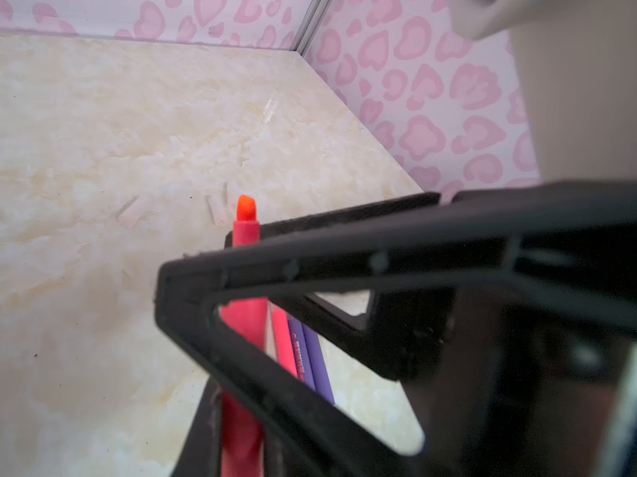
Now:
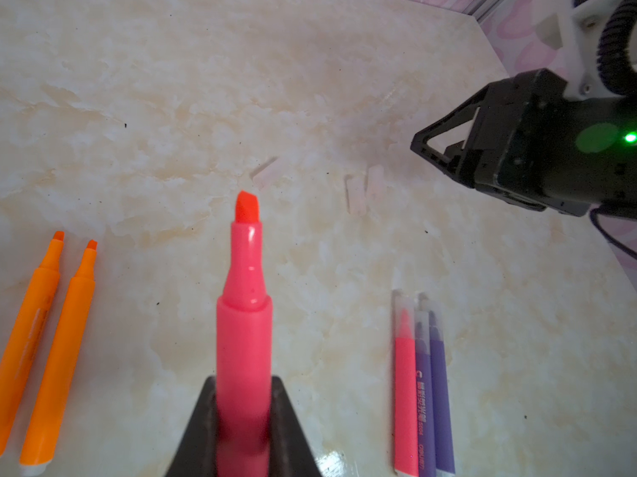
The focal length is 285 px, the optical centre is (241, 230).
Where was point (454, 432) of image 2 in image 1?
[335, 372]
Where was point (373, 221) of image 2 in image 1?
hidden
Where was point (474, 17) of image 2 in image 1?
[297, 52]
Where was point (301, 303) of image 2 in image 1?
hidden
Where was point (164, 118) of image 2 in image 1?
[19, 187]
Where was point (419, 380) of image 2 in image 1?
[295, 340]
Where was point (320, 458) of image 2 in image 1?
hidden
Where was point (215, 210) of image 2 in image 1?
[85, 255]
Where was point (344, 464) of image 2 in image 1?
hidden
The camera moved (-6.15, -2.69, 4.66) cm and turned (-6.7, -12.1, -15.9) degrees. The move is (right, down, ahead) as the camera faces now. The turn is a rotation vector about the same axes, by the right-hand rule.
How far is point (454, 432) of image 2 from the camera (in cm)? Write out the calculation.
In image 1: (335, 372)
Lens distortion: small, but non-square pixels can throw off triangulation
Depth ~ 24.7 cm
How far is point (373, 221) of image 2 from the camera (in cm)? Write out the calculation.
In image 1: hidden, so can't triangulate
Depth ~ 29.8 cm
